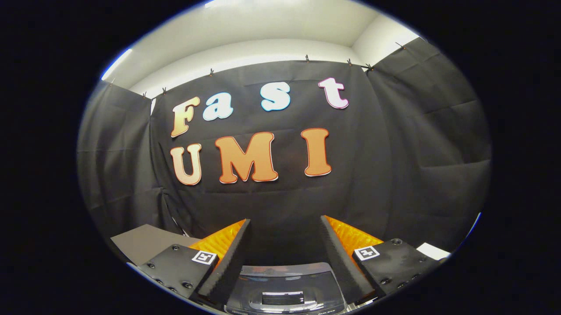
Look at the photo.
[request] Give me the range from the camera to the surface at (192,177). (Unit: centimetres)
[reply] 88.1 centimetres
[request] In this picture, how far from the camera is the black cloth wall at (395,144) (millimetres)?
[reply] 779 millimetres
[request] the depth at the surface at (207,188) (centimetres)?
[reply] 87.1 centimetres
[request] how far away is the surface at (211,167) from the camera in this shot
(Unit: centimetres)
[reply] 86.3 centimetres
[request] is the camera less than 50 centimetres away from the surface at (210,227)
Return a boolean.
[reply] false
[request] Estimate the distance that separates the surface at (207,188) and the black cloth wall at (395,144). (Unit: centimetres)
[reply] 134.7 centimetres
